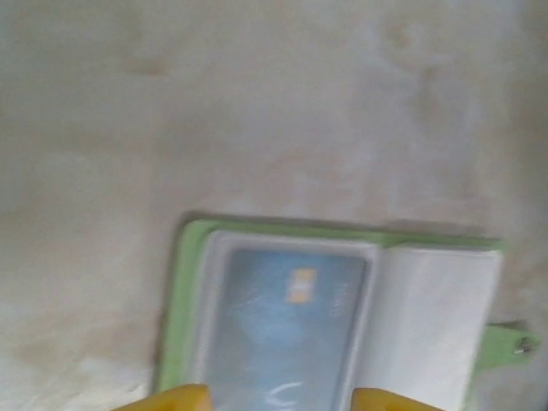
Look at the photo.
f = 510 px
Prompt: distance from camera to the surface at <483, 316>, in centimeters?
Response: 21.7 cm

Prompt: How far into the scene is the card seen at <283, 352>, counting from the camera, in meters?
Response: 0.159 m

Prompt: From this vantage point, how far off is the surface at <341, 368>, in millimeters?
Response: 172 mm

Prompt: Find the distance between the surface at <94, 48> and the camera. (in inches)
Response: 4.7 in

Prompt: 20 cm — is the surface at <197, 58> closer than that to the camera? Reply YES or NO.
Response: YES

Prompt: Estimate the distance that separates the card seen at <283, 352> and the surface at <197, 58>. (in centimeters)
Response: 9.2 cm

